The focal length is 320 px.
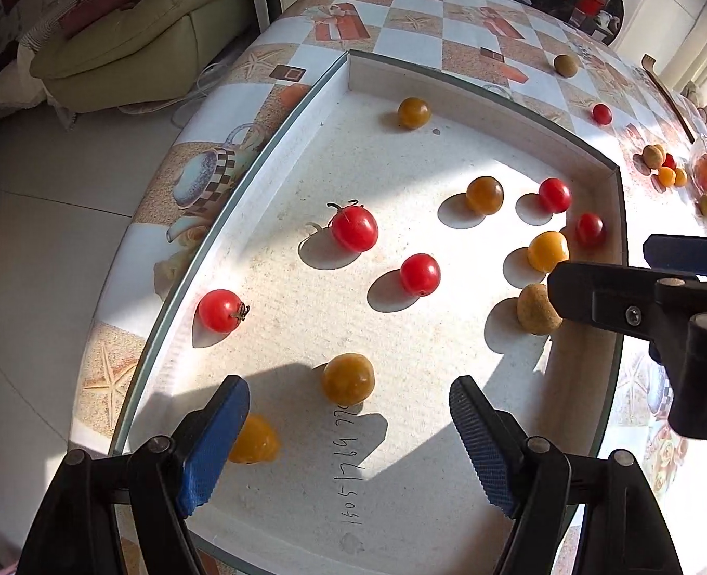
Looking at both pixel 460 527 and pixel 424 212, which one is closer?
pixel 460 527

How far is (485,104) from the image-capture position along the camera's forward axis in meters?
0.179

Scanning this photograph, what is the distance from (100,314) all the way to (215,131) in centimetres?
14.5

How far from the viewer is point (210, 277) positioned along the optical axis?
148mm

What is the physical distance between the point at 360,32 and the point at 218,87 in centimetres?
14.9

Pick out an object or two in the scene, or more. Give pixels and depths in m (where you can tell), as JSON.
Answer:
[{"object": "white tray", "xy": [476, 90], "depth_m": 0.173}, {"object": "amber tomato", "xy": [347, 379], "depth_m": 0.129}, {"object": "green sofa", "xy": [138, 43]}]

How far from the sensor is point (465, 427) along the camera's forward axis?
0.098 m

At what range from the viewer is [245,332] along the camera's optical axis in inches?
6.07

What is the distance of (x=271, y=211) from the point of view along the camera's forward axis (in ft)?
0.580

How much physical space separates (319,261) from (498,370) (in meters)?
0.109

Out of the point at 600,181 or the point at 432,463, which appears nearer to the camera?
the point at 432,463

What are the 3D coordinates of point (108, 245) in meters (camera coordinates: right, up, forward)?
(-0.780, 0.138, 0.800)

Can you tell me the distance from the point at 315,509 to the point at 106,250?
104.5 centimetres

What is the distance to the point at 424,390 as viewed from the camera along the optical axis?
0.146 metres

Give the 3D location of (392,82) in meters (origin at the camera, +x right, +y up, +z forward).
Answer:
(0.028, 0.145, 0.192)

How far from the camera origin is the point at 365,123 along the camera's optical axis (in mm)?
199

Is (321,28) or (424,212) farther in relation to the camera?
(321,28)

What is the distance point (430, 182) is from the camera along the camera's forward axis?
0.183 metres
